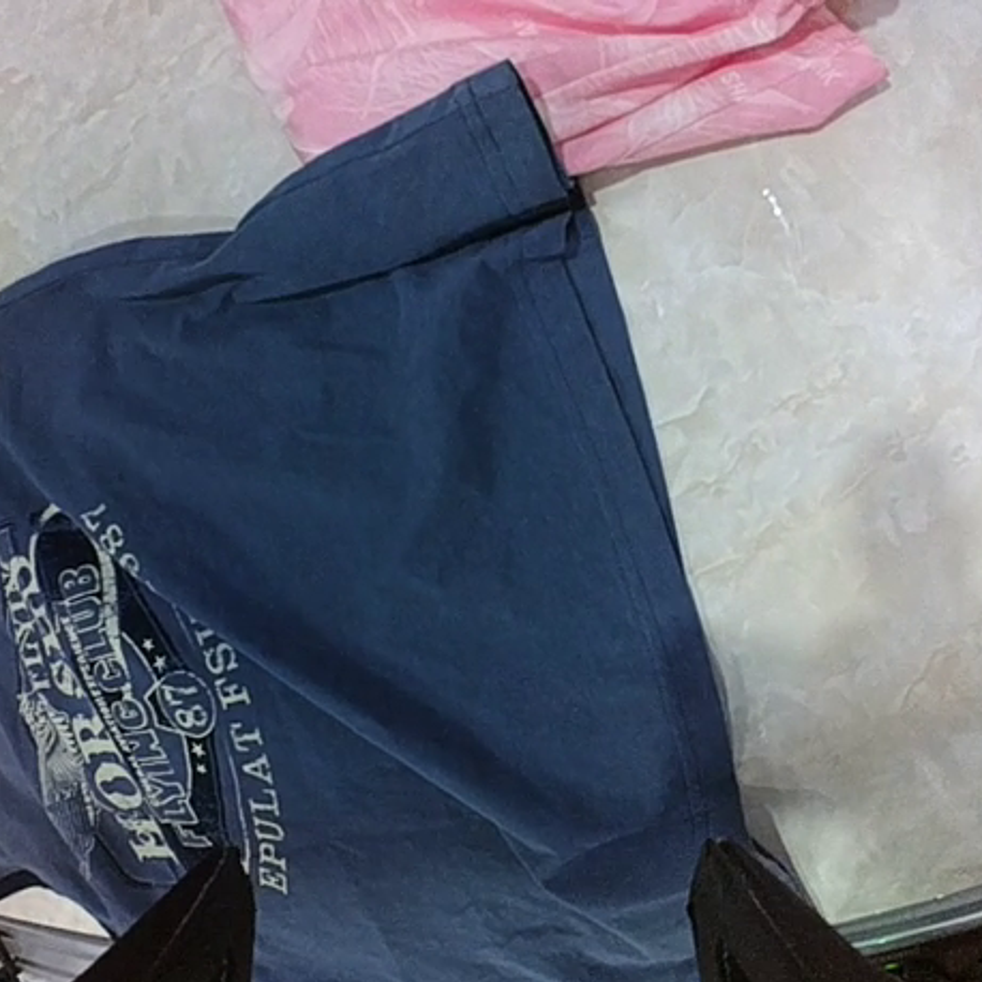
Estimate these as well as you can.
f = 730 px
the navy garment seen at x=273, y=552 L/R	Left
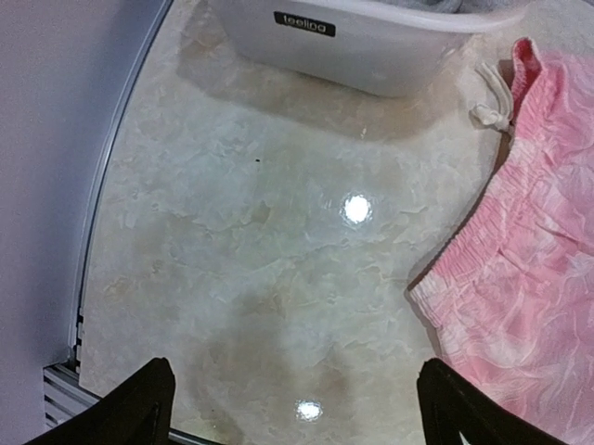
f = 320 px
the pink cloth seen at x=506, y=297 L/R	Right
